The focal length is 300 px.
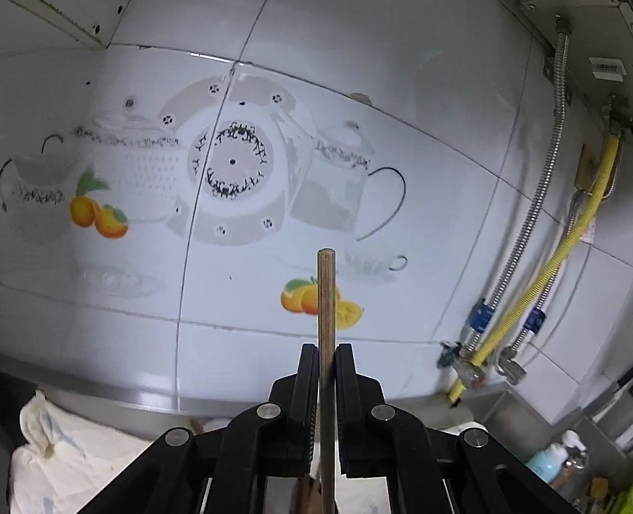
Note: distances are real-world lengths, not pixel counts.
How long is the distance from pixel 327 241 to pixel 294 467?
0.244 metres

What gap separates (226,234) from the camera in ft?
0.873

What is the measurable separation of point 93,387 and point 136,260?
7.08 inches

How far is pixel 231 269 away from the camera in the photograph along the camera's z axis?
280mm

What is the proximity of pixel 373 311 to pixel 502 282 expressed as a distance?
0.615 feet

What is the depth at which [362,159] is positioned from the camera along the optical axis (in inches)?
10.89

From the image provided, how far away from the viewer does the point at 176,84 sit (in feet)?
0.666

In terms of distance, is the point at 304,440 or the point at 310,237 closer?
the point at 304,440

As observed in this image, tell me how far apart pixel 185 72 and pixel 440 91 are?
25.2 centimetres

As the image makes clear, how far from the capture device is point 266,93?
0.752ft

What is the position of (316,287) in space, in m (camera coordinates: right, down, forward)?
(0.000, 0.032, 0.314)

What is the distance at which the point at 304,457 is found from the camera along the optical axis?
6.6 cm

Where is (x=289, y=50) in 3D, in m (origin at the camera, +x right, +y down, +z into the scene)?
(-0.025, -0.181, 0.219)

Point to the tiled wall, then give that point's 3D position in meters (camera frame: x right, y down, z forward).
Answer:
(378, 129), at (0.059, -0.124, 0.269)

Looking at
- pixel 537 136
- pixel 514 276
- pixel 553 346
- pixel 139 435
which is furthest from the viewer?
pixel 553 346

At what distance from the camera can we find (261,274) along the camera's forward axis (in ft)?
0.955

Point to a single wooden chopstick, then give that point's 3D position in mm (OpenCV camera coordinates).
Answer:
[327, 349], at (4, 37, 116)

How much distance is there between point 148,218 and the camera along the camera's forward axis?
23.8 cm

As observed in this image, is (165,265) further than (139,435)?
No
